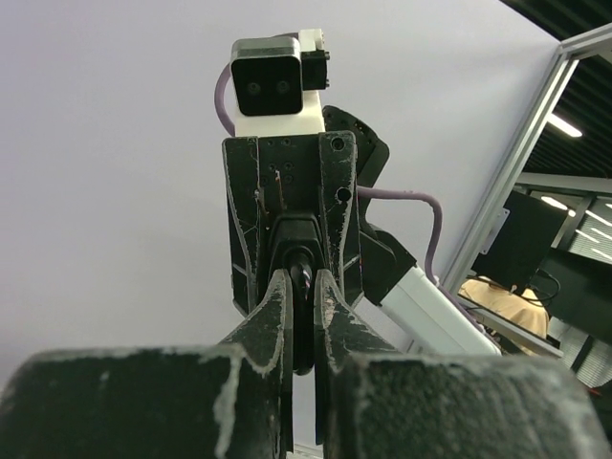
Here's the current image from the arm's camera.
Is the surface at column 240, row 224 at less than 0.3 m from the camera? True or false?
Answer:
true
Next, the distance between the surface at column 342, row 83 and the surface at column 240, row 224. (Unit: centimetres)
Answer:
roughly 50.4 cm
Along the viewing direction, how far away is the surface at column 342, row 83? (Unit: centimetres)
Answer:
roughly 63.1 cm
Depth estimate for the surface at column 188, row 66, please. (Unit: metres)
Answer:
roughly 0.570 m
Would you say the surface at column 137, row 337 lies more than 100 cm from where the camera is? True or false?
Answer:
false
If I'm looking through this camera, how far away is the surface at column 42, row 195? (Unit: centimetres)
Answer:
roughly 57.7 cm
